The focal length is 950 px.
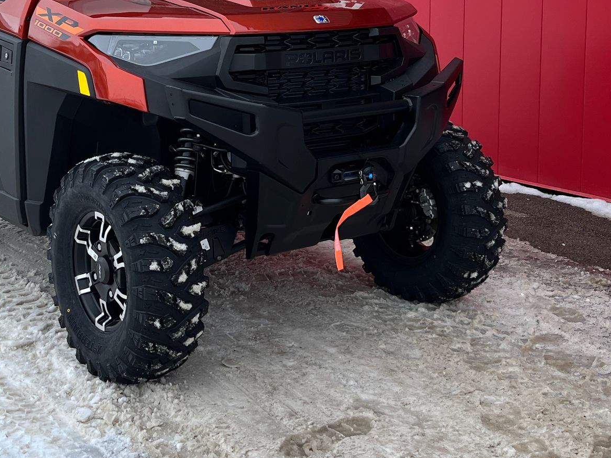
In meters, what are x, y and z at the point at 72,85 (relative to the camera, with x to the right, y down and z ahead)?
(-0.88, -0.54, 3.50)

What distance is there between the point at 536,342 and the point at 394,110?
47.8 inches

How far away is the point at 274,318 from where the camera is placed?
4.34 metres

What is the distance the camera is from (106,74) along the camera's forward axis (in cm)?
336

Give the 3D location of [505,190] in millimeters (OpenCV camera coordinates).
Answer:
(1463, -296, 7091)

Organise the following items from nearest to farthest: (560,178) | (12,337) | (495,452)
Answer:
(495,452), (12,337), (560,178)

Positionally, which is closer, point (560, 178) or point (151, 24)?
point (151, 24)

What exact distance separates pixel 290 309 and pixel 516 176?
3.31 meters

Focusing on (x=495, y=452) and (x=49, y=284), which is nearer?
(x=495, y=452)

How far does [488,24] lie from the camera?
7.06 m

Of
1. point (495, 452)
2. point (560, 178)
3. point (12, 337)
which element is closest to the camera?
point (495, 452)

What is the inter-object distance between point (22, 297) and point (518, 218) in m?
3.30

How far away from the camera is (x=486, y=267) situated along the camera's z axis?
14.2 feet

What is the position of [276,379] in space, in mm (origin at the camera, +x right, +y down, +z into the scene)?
(-116, 571, 3742)

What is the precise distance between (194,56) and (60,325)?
1.49 metres

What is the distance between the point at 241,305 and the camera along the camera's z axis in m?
4.49

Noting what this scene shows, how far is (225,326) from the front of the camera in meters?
4.24

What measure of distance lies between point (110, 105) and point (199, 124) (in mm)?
750

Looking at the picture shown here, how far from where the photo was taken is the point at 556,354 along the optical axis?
4.04 meters

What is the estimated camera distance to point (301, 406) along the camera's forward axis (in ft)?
11.6

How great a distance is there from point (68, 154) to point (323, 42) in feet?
3.92

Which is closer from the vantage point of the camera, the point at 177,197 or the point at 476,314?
the point at 177,197

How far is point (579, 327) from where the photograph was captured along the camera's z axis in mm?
4367
